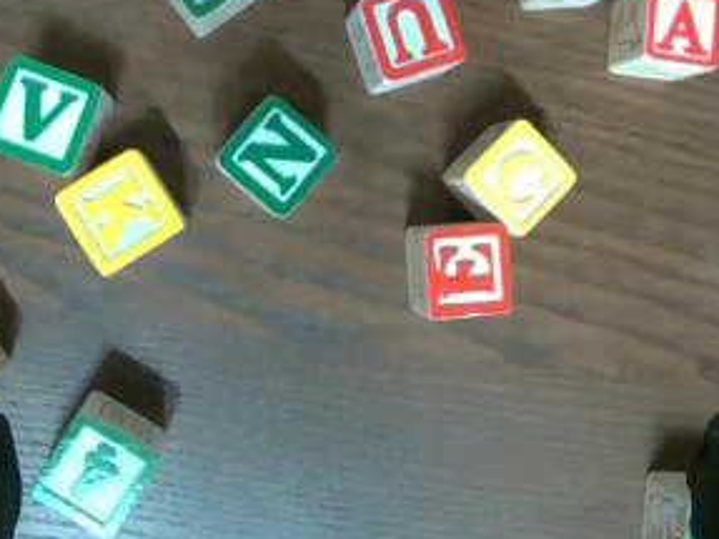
What's the depth to the yellow cube at (118, 209)? Reply in plain English.
Somewhere near 0.255 m.
Ignore everything else; how wide is the yellow cube at (118, 209)? Reply in plain English.
0.031 m
